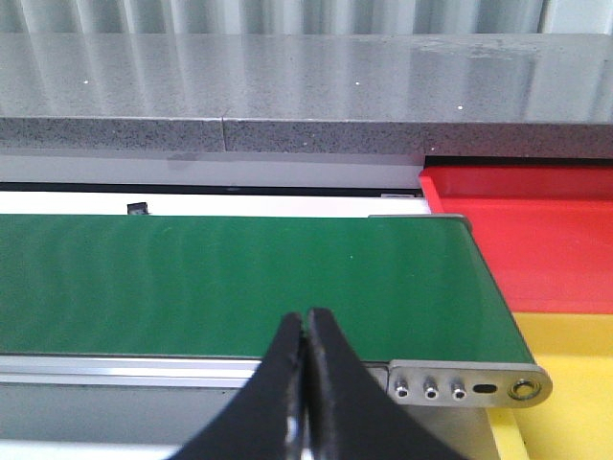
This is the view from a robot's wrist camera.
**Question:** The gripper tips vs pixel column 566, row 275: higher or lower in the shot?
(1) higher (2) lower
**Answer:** 2

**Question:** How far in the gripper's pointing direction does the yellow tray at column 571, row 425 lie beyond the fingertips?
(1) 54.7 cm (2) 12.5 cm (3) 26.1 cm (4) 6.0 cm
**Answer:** 2

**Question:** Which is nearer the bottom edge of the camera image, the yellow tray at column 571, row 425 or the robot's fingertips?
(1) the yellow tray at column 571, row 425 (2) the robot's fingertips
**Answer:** 1

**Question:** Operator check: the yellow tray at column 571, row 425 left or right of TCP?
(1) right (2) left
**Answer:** 1

